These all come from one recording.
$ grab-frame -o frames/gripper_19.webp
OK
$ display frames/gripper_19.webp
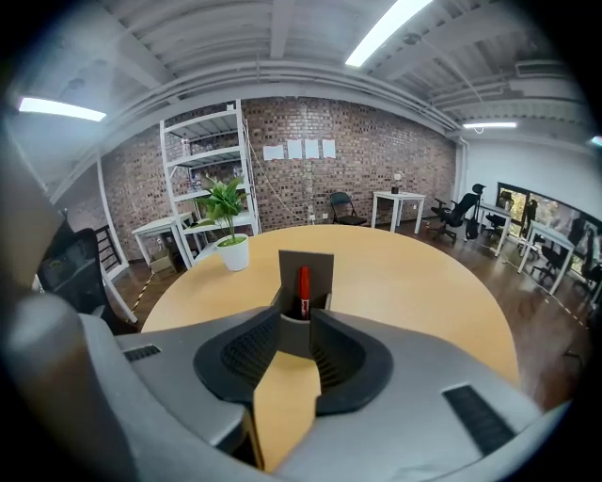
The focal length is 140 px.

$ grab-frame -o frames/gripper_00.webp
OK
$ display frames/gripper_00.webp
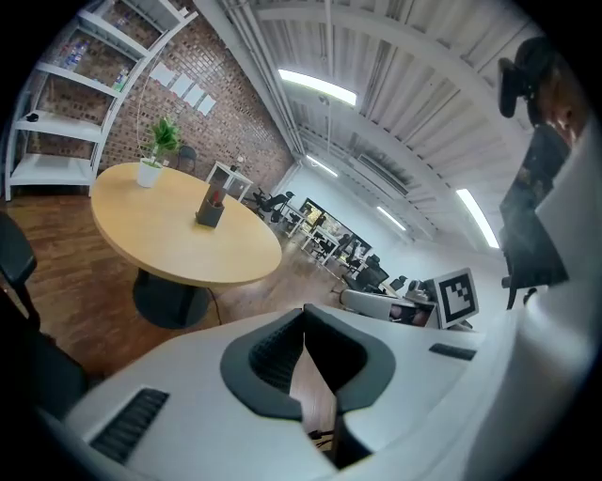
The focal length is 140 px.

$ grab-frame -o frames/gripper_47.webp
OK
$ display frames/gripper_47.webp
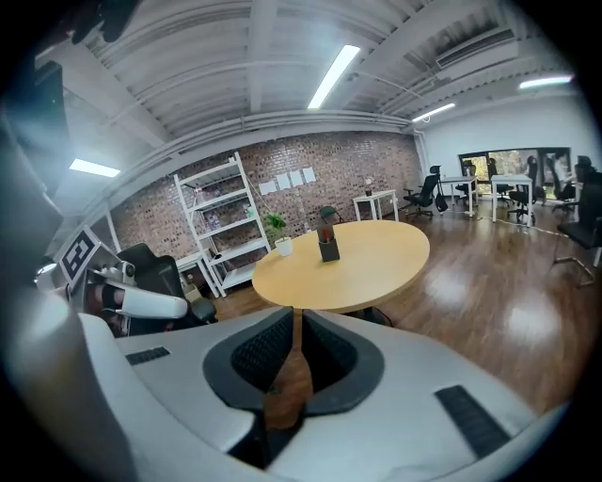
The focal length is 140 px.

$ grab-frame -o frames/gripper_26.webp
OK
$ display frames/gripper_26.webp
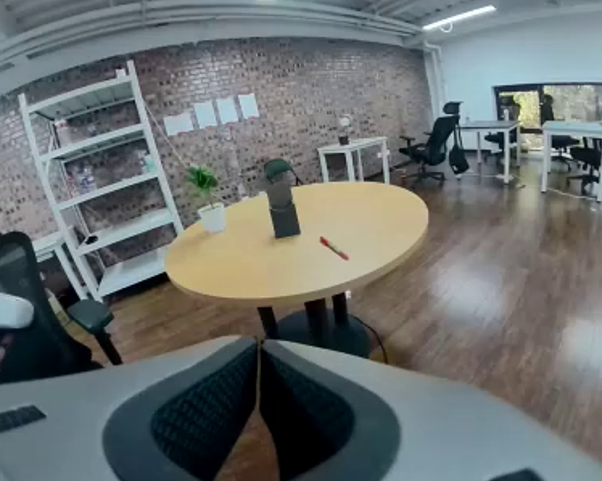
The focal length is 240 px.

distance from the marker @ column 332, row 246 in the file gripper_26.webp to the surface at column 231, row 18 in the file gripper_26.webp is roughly 2.9 m
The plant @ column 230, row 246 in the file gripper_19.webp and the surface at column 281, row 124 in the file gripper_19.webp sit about 2.1 m from each other.
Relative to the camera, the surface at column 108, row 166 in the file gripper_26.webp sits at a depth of 1.9 m.
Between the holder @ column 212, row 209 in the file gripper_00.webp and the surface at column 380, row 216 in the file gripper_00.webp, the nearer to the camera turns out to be the holder @ column 212, row 209 in the file gripper_00.webp.
